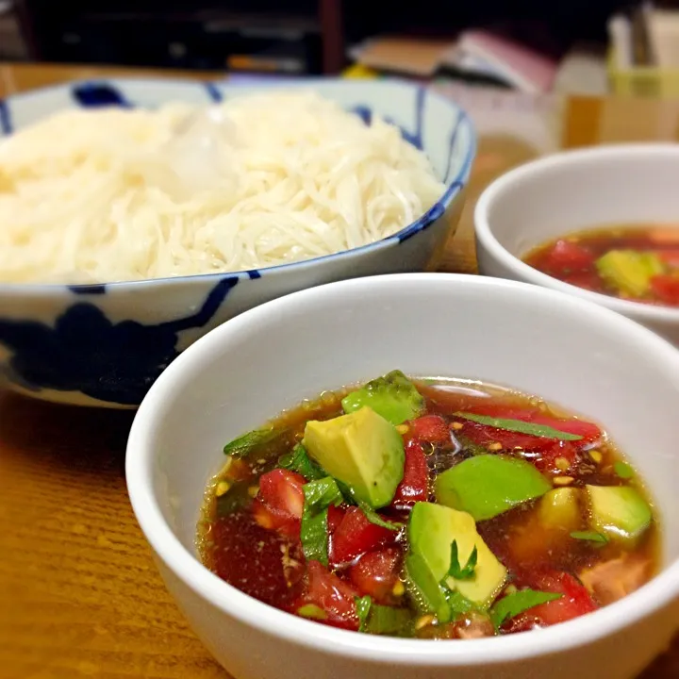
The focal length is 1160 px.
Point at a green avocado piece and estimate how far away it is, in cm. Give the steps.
Position in the image: (489, 485)
Edge pixels: (435, 490), (548, 481)
Size in pixels = sqrt((548 - 435)^2 + (490 - 481)^2) = 113 px
Actual size ≈ 2.5 cm
Distance from the camera = focal length * actual size / size in pixels = 1160 * 2.5 / 113 = 25.7 cm
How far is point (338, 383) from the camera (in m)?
0.286
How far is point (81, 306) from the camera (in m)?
0.262
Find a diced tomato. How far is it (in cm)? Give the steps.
Position in the image: (523, 438)
Edge pixels: (463, 426), (600, 431)
Size in pixels = sqrt((600 - 463)^2 + (431 - 426)^2) = 137 px
Actual size ≈ 3.2 cm
Distance from the camera = focal length * actual size / size in pixels = 1160 * 3.2 / 137 = 27.1 cm
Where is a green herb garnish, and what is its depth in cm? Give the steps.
Position in the image: (520, 426)
Edge pixels: (455, 414), (581, 438)
Size in pixels = sqrt((581 - 455)^2 + (438 - 414)^2) = 128 px
Actual size ≈ 3.0 cm
Distance from the camera = focal length * actual size / size in pixels = 1160 * 3.0 / 128 = 27.2 cm
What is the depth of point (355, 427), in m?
0.246
